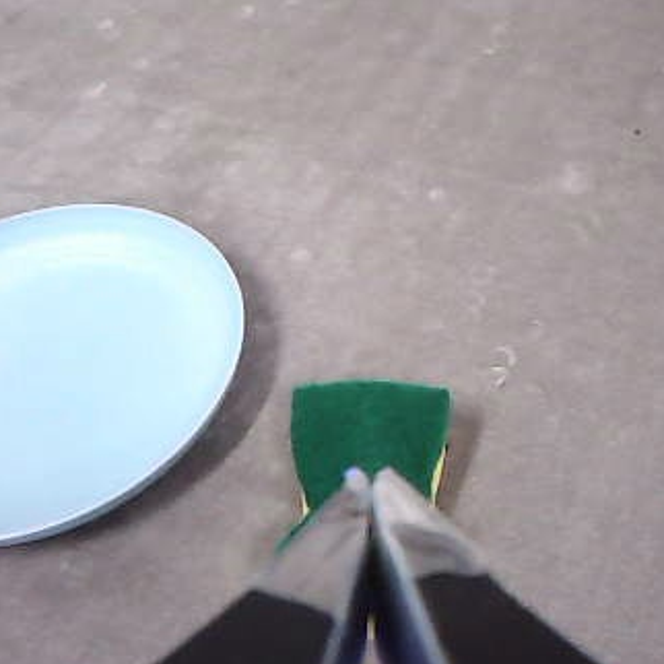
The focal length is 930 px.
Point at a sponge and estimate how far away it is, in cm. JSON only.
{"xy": [372, 427], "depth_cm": 37.6}
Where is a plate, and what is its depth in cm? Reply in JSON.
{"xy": [29, 376], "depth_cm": 44.7}
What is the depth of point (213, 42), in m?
0.638
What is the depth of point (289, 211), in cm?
51.8
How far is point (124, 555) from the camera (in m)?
0.388
